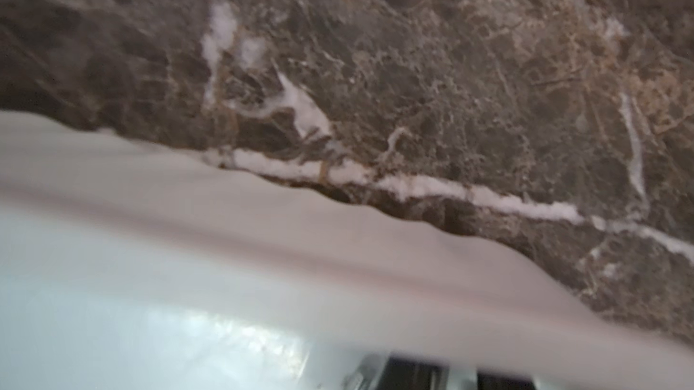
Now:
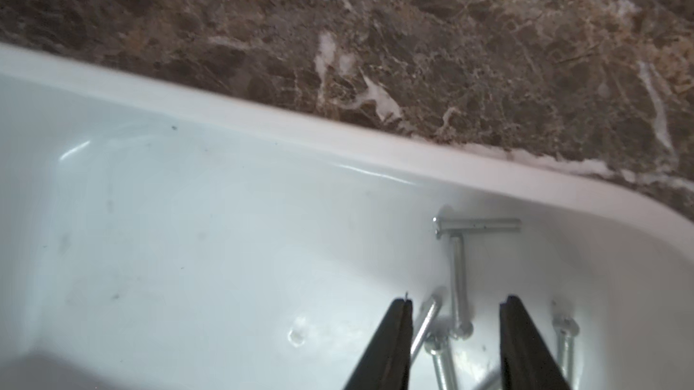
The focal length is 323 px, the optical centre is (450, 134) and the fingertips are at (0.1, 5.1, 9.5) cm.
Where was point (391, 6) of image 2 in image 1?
out of view
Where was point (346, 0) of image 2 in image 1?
out of view
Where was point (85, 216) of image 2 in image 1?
out of view
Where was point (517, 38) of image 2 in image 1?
[489, 48]
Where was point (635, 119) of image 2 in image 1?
[611, 159]
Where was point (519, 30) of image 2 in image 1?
[492, 38]
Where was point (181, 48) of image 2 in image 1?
out of view
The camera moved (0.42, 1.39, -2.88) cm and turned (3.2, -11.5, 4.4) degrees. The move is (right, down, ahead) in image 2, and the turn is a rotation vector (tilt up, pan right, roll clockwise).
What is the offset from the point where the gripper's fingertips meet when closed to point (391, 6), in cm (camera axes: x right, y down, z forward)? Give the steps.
Same point in image 1: out of view, so can't triangulate
Estimated depth ≈ 12.9 cm
Right of the camera ≈ -2.3 cm
Down from the camera ≈ -4.8 cm
From the fingertips = (right, down, depth) - fingertips = (-2.3, -4.8, 12.9) - (0.1, 5.1, 9.5) = (-2.4, -9.9, 3.4) cm
Between the fingers? no
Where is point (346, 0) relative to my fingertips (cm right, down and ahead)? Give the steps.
Same point in image 1: out of view, so can't triangulate
Estimated depth ≈ 13.0 cm
Right of the camera ≈ -4.2 cm
Down from the camera ≈ -5.0 cm
From the fingertips = (right, down, depth) - fingertips = (-4.2, -5.0, 13.0) - (0.1, 5.1, 9.5) = (-4.3, -10.1, 3.5) cm
Between the fingers? no
